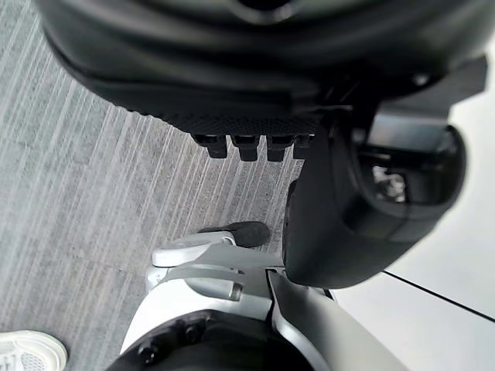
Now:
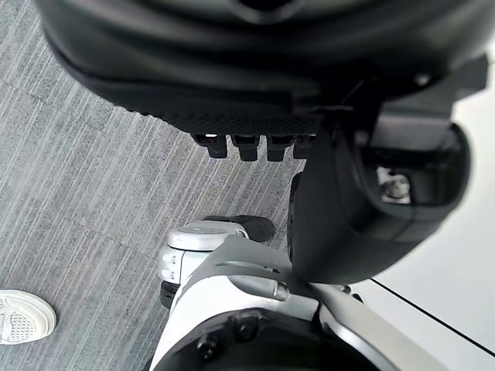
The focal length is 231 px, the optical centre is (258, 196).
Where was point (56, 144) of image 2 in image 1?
[46, 183]
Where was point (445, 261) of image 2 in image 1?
hidden
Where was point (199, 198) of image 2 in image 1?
[189, 213]
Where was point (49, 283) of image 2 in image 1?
[56, 319]
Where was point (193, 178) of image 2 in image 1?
[181, 194]
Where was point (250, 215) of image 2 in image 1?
[243, 221]
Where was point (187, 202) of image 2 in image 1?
[179, 218]
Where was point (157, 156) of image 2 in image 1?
[143, 179]
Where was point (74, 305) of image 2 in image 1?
[83, 338]
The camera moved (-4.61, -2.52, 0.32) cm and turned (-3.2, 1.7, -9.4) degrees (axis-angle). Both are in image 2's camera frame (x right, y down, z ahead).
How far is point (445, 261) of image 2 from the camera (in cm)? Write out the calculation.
In image 1: hidden, so can't triangulate
Depth ≈ 30.0 cm
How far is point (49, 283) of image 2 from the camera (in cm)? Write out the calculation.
In image 1: (56, 319)
Lens distortion: small
Without the rotation = (56, 319) rotated by (3.2, -1.7, 9.4) degrees = (32, 271)
Shift in x = 32 - 49 = -17 px
Pixels from centre = 32 - 258 = -226 px
Depth = (focal length × move right - pixels from centre × move ahead) / shift = (231 × (-4.61) - (-226) × 0.32) / (-17) = (-1064.91 - (-72.32)) / (-17) = -992.59 / (-17) = 58.4 cm
